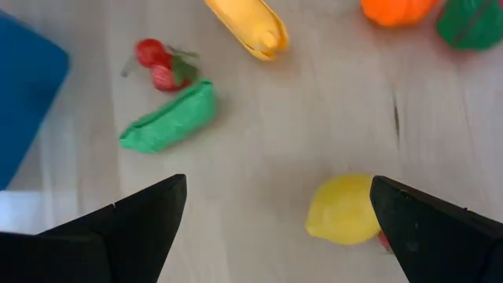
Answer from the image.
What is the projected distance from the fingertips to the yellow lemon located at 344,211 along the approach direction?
28 millimeters
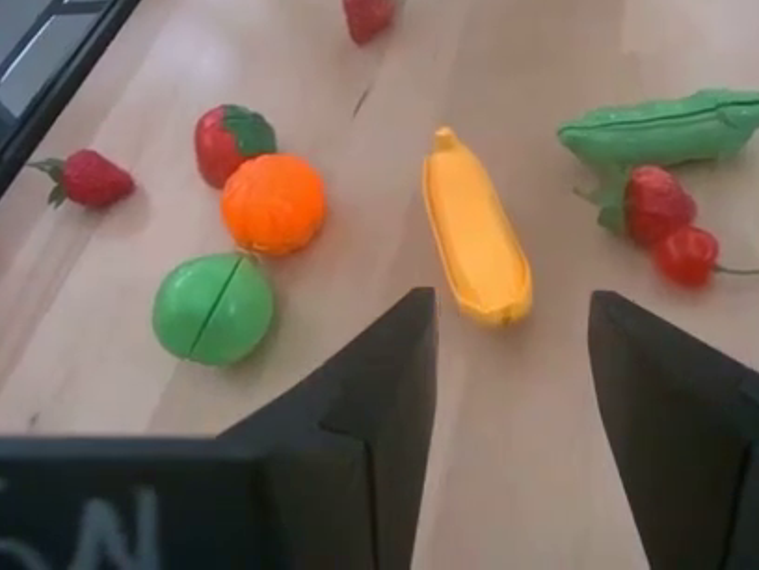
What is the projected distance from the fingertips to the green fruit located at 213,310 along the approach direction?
129 millimeters
